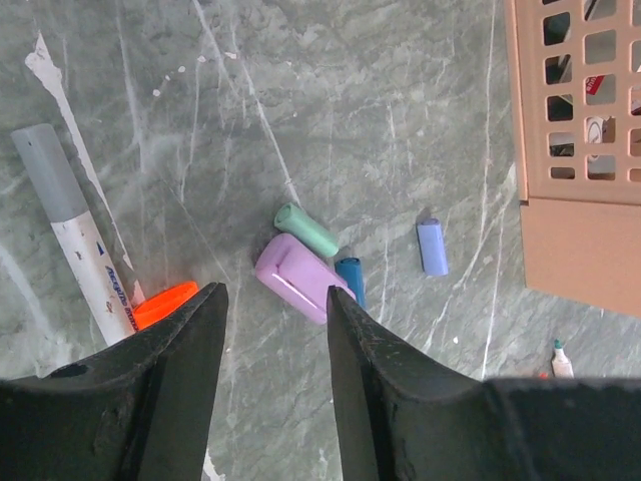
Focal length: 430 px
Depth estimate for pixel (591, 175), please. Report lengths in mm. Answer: Estimated at 251 millimeters.
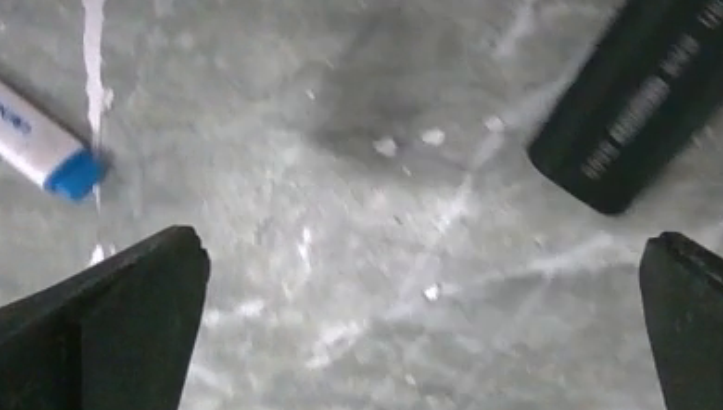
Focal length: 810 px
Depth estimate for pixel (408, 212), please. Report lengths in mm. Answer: Estimated at 177 millimeters.
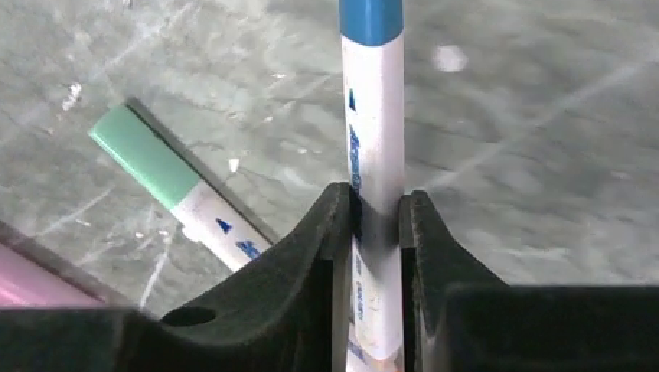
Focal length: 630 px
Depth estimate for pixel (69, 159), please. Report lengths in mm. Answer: Estimated at 193 millimeters.
